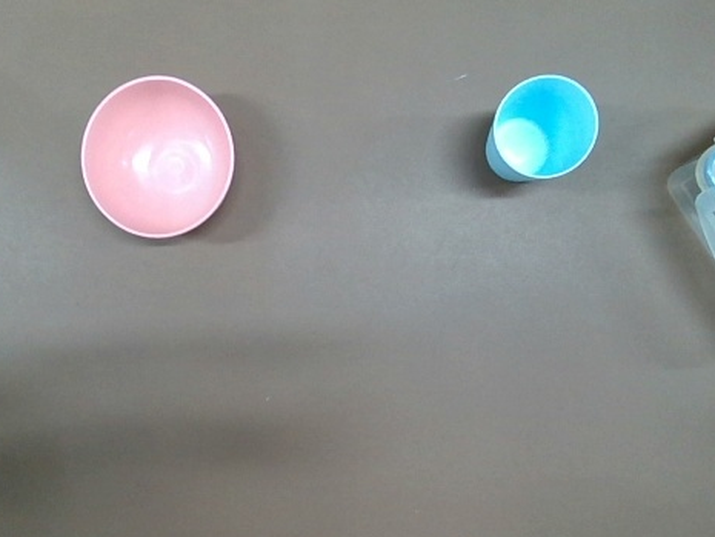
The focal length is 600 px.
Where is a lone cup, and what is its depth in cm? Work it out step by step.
Location: (542, 128)
Edges: (542, 76), (542, 179)
Size in pixels = 179 − 76 = 103 px
Actual size ≈ 8.3 cm
Distance from the camera = focal length × actual size / size in pixels = 600 × 8.3 / 103 = 48.3 cm
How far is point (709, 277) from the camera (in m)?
0.511
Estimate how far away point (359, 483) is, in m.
0.562
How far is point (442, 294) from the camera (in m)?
0.536
